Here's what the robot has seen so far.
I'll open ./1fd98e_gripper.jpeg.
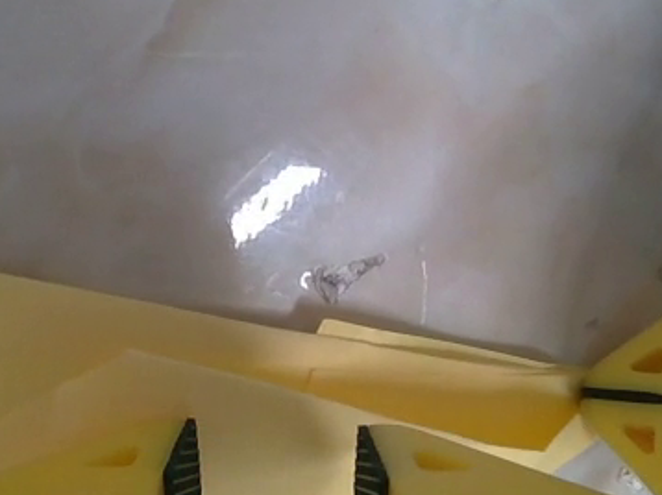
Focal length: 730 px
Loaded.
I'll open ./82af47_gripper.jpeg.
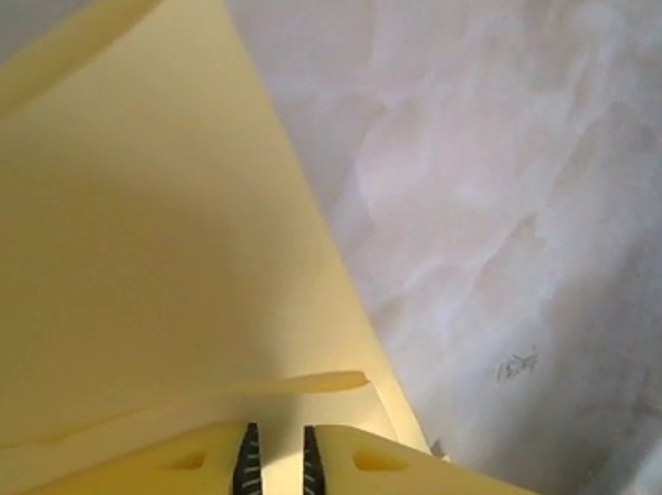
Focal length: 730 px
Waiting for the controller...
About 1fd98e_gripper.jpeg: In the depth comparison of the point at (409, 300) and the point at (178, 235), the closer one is the point at (178, 235).
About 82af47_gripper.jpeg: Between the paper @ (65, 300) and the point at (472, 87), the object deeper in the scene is the point at (472, 87).
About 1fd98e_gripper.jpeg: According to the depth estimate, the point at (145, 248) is 9.5 centimetres from the camera.
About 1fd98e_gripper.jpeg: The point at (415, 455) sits 8.3 centimetres from the camera.
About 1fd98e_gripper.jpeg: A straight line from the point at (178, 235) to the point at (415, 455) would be 4.1 centimetres long.
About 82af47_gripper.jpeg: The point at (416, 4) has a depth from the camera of 9.6 centimetres.
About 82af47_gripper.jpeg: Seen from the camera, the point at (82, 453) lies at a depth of 7.5 centimetres.
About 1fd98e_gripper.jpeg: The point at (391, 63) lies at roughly 10.4 centimetres from the camera.
